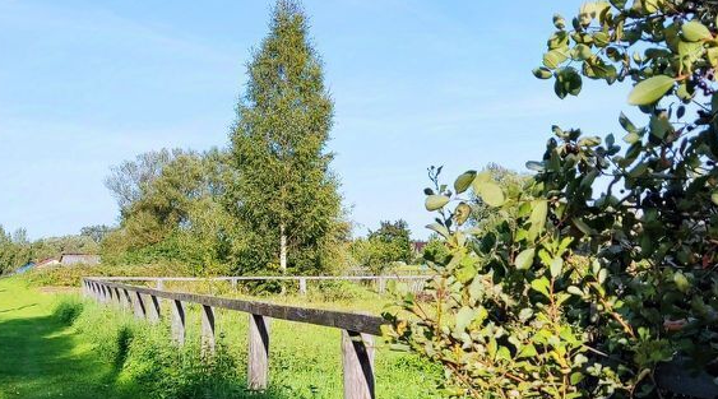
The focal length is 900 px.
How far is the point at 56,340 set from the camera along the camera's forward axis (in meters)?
15.7

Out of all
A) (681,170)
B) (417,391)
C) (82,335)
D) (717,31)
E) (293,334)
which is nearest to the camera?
(717,31)

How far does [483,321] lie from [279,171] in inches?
1074

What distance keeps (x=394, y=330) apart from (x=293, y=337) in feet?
28.4

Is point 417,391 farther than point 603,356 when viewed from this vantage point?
Yes

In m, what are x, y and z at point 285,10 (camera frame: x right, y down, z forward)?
(-2.57, -6.49, 30.70)

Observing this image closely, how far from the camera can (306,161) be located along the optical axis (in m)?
29.5

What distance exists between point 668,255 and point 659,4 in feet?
1.70

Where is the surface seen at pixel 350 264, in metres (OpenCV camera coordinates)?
(-0.39, 2.31, 32.77)

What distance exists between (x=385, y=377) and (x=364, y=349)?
3418 mm

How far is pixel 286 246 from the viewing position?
2955 centimetres

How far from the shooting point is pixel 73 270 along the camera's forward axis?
4952cm

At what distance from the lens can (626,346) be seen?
1.93m

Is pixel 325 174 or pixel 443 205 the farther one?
pixel 325 174

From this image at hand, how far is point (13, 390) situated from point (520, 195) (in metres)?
9.03

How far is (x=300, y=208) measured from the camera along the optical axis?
29.5 meters

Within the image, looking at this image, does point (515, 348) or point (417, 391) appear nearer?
point (515, 348)

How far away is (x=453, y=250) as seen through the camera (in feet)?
7.27

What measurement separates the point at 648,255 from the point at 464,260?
490 mm

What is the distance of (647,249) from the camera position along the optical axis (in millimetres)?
1694

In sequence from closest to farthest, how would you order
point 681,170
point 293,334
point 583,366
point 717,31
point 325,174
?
1. point 717,31
2. point 681,170
3. point 583,366
4. point 293,334
5. point 325,174

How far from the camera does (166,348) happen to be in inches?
357

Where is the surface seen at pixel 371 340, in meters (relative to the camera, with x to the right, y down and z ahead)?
(0.05, 0.72, 4.72)
